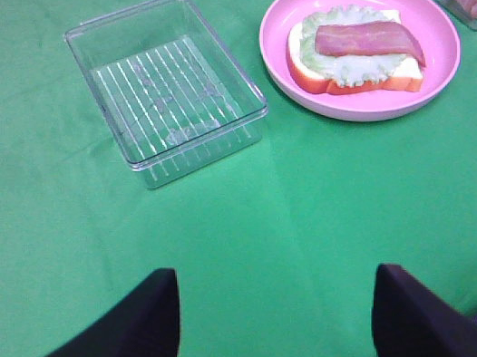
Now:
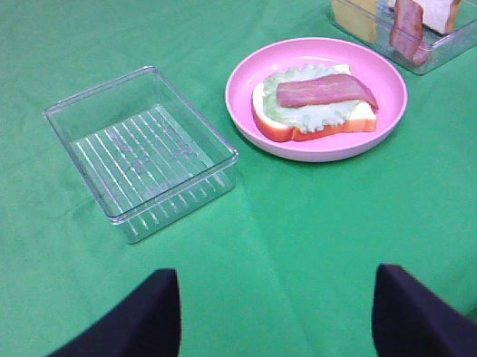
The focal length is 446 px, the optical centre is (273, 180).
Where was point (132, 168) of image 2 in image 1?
[155, 107]
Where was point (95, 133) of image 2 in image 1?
[117, 62]
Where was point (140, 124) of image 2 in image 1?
[165, 57]
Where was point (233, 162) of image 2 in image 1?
[263, 115]
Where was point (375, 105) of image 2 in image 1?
[423, 62]
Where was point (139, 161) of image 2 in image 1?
[162, 99]
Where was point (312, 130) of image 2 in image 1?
[350, 84]
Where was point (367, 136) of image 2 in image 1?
[410, 97]
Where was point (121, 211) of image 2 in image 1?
[142, 156]
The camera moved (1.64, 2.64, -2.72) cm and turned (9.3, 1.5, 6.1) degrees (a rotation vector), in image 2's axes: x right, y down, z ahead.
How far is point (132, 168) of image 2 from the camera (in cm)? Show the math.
In image 1: (155, 107)
Lens distortion: small
With the camera's turn undone = (155, 107) rotated by (-9.3, -1.5, -6.1) degrees = (141, 193)
Parallax in y = 193 - 168 = 25 px
Pixels from centre = 193 - 180 = 13 px
Depth = (focal length * move down - pixels from centre * move ahead) / parallax = (446 * 2.64 - 13 * (-2.72)) / 25 = (1177.44 - (-35.36)) / 25 = 1212.8 / 25 = 48.5 cm
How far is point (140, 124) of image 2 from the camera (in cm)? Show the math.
In image 1: (165, 57)
Lens distortion: small
With the camera's turn undone = (165, 57) rotated by (-9.3, -1.5, -6.1) degrees = (147, 144)
Parallax in y = 144 - 124 = 20 px
Pixels from centre = 144 - 180 = -36 px
Depth = (focal length * move down - pixels from centre * move ahead) / parallax = (446 * 2.64 - (-36) * (-2.72)) / 20 = (1177.44 - 97.92) / 20 = 1079.52 / 20 = 54.0 cm
